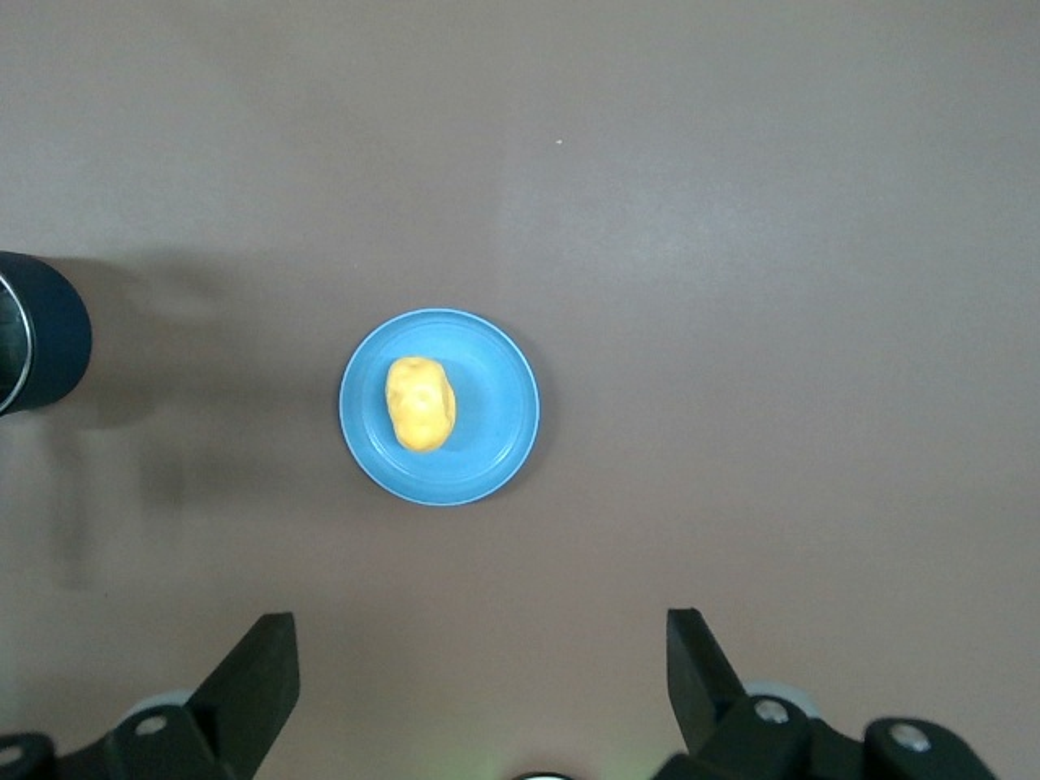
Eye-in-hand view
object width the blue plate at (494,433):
200 mm
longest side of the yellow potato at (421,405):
91 mm
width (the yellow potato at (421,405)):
61 mm
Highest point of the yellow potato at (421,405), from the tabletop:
62 mm
